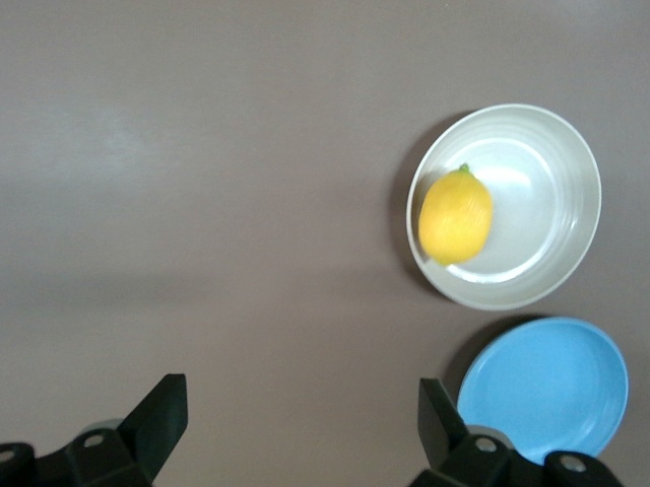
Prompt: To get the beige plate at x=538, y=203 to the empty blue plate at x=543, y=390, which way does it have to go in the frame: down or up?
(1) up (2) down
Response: 2

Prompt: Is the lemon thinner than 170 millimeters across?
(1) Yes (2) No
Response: 1

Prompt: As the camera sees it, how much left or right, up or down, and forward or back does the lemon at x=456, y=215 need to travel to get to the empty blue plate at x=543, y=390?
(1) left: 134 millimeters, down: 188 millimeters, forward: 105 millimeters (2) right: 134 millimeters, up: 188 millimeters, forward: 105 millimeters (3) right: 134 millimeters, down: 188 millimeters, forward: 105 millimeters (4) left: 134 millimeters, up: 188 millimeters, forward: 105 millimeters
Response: 3

